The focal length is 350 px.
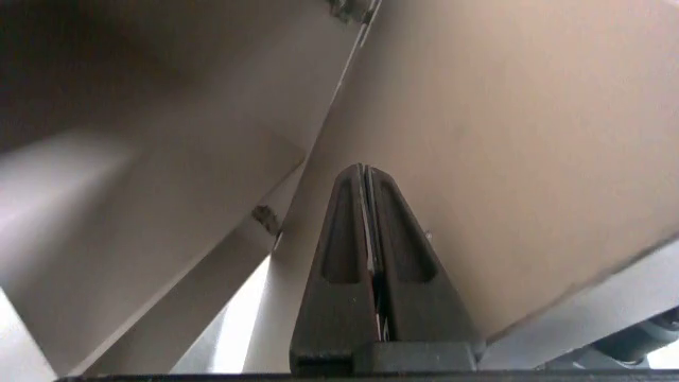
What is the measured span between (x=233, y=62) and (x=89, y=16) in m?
0.244

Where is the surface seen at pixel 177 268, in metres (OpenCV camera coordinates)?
(-0.158, 0.072, 0.337)

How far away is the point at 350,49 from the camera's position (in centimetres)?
41.3

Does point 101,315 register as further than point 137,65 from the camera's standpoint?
No

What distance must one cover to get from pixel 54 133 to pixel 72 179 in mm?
72

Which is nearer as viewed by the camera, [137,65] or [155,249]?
[155,249]

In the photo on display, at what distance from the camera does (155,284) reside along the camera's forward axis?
1.047 feet

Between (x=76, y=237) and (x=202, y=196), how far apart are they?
0.125 metres

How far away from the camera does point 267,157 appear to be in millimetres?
494

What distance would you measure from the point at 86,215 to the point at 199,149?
0.157m

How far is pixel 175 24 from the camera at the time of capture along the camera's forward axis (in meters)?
0.486

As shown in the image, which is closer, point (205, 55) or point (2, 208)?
point (2, 208)

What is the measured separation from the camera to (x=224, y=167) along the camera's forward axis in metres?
0.448

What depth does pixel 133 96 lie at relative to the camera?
0.462 m

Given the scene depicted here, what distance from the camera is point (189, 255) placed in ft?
1.153

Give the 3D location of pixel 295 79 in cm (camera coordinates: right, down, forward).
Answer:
(-5.9, -15.8, 47.0)

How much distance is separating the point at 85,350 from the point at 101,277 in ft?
0.203

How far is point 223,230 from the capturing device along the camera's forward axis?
0.385 m

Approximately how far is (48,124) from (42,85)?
0.069m

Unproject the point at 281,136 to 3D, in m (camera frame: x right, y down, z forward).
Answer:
(-0.089, -0.091, 0.539)

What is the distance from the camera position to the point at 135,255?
32.8 cm
